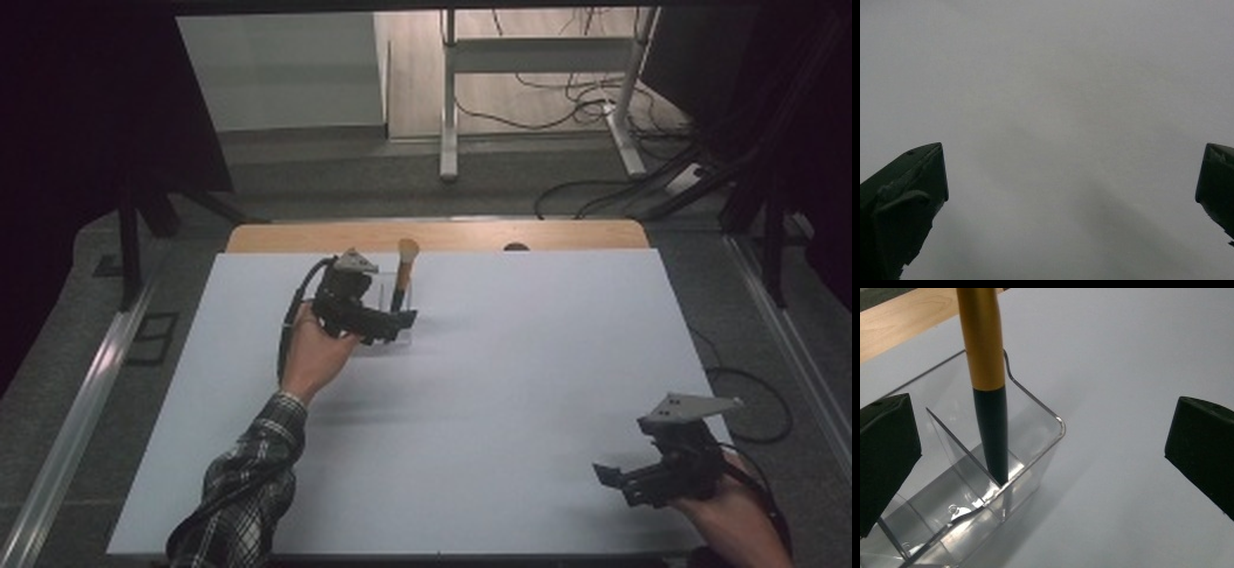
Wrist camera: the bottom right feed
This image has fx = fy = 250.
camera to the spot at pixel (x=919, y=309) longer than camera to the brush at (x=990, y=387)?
yes
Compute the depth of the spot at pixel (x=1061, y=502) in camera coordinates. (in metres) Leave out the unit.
0.194
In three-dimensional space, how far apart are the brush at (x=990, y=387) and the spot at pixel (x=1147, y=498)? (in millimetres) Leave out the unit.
157
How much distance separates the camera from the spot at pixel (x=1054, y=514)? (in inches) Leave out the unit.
7.4
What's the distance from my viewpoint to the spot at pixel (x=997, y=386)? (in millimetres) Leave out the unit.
121
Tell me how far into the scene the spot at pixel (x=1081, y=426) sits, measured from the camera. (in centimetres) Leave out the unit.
23.1
